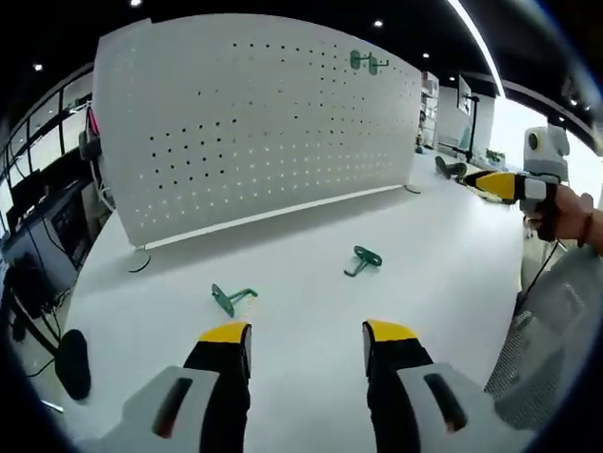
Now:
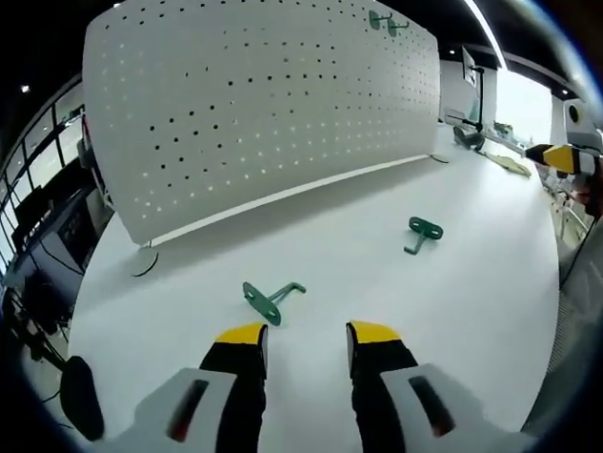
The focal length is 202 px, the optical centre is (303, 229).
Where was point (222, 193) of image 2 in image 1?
[207, 212]
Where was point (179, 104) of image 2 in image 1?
[177, 136]
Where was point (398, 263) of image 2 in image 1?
[338, 283]
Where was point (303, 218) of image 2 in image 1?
[269, 240]
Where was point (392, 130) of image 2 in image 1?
[364, 163]
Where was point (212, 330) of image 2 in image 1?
[188, 317]
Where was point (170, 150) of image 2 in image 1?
[168, 173]
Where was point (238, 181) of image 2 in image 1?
[220, 204]
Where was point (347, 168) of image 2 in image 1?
[316, 197]
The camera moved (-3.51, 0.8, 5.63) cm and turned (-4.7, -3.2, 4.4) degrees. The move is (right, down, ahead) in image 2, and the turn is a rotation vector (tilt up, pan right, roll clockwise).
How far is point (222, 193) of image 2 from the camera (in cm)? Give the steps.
Match in image 1: (207, 212)
Lens distortion: too large to triangulate
Depth ≈ 25.7 cm
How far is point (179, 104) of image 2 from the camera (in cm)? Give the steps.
Match in image 1: (177, 136)
Lens distortion: too large to triangulate
Depth ≈ 16.7 cm
